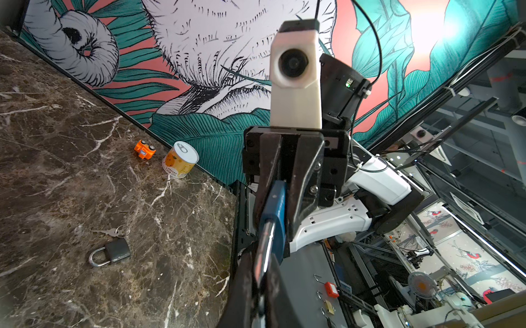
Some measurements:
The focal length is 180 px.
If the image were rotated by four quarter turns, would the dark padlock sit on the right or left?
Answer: Left
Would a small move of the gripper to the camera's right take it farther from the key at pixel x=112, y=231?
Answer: Yes
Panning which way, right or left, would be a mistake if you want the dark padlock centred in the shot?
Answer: Right
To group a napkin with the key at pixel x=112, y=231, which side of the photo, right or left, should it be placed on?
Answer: Left
